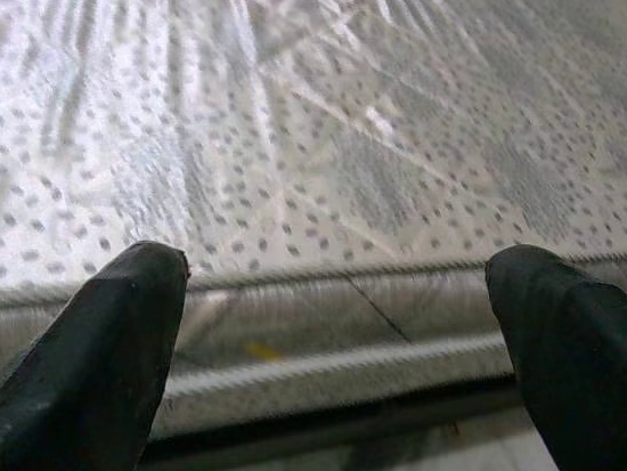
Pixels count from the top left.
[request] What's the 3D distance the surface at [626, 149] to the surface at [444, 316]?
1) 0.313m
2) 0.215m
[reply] 1)
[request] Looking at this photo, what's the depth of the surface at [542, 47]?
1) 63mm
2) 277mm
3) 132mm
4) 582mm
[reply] 4)
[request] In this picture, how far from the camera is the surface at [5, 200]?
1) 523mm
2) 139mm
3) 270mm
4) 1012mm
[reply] 3)
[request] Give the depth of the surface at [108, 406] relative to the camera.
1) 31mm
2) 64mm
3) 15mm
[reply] 2)
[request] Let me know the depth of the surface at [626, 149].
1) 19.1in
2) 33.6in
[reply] 1)
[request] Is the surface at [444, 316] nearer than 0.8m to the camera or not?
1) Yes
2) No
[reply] 1)
